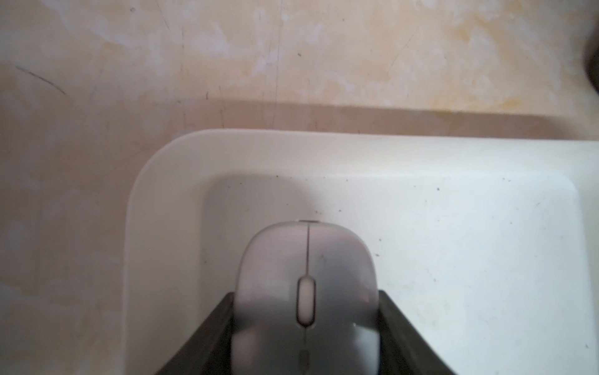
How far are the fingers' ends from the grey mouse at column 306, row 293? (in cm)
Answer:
I'd put it at 1.9 cm.
